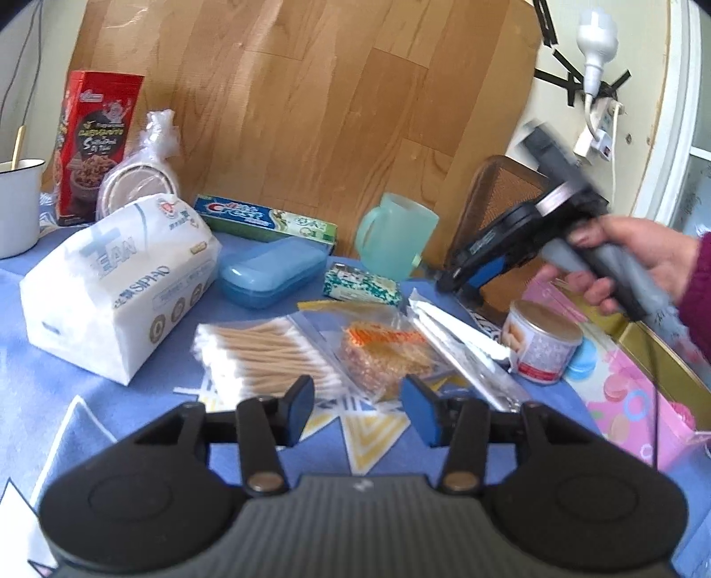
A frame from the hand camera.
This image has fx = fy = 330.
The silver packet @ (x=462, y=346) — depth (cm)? 23.2 cm
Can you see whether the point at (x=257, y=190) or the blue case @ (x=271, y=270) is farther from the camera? the point at (x=257, y=190)
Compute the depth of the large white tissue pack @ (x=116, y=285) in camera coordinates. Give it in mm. 136 mm
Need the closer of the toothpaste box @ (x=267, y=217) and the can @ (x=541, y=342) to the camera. the can
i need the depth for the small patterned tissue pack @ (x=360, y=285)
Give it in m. 0.311 m
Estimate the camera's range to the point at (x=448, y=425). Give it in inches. 3.8 in
